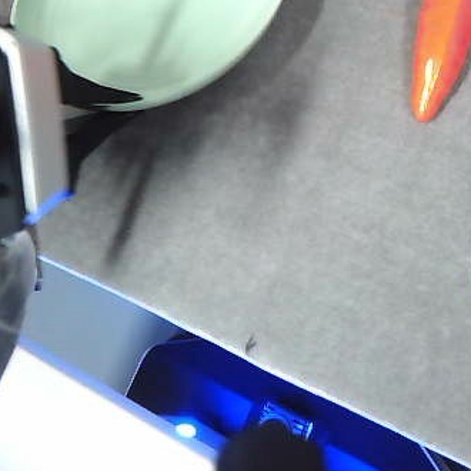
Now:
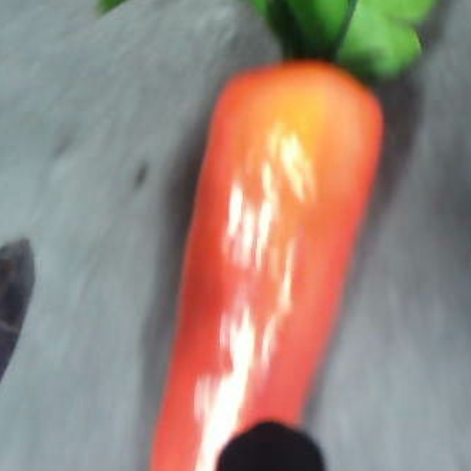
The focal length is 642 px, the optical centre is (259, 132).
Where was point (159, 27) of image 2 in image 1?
out of view
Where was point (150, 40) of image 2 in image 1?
out of view
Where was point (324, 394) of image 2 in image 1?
out of view
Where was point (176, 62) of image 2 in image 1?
out of view
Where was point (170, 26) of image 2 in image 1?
out of view
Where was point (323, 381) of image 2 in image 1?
out of view
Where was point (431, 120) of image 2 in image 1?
out of view
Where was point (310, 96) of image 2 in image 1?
out of view
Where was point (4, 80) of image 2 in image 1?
out of view
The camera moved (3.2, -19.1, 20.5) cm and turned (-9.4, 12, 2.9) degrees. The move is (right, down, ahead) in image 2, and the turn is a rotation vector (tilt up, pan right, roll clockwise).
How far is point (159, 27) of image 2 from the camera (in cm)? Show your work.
Match in image 1: out of view, so can't triangulate
Estimated depth ≈ 18.1 cm
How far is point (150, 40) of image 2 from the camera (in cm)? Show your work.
Match in image 1: out of view, so can't triangulate
Estimated depth ≈ 18.0 cm
